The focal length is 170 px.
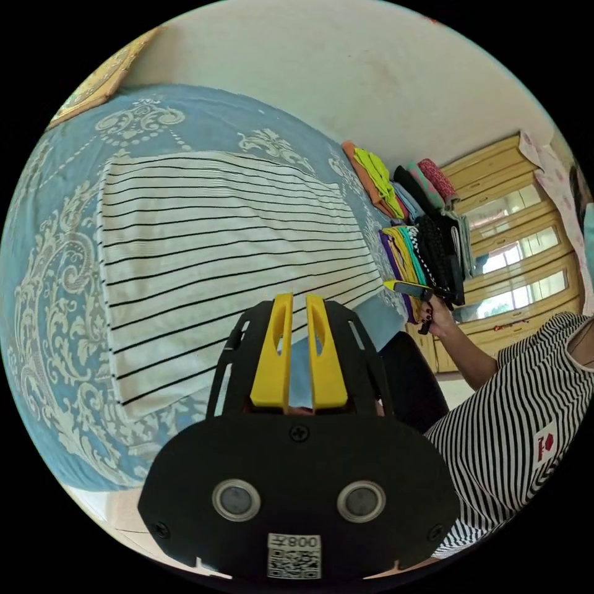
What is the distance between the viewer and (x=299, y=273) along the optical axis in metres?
0.387

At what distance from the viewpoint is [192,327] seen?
0.759 feet

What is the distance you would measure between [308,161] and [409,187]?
1198 mm

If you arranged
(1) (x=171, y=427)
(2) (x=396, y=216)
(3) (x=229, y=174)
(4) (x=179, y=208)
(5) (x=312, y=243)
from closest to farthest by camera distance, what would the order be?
(1) (x=171, y=427), (4) (x=179, y=208), (3) (x=229, y=174), (5) (x=312, y=243), (2) (x=396, y=216)

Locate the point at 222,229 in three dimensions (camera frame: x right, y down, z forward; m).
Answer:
(-0.144, -0.137, 0.293)

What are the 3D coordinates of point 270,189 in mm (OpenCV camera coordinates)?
(-71, -283, 384)

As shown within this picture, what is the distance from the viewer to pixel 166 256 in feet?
0.734

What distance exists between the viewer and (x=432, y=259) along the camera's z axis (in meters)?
0.690

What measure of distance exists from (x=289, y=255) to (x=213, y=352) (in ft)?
0.835

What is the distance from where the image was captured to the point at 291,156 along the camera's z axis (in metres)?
0.524

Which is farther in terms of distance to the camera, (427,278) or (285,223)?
(427,278)

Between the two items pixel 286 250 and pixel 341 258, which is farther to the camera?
pixel 341 258

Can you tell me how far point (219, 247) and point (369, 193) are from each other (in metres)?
0.988

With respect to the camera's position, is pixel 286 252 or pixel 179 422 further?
pixel 286 252

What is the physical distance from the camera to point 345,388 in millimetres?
66

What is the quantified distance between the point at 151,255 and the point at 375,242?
0.814 meters

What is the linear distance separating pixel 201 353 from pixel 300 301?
8.24 inches

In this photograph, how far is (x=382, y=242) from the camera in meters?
0.789

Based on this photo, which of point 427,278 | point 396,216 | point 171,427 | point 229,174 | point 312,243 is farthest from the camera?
point 396,216

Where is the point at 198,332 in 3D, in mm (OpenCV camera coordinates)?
(-152, 47, 236)

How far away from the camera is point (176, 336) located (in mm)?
214

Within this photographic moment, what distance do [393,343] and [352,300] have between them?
12.05 inches

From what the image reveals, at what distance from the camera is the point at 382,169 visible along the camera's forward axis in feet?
2.968
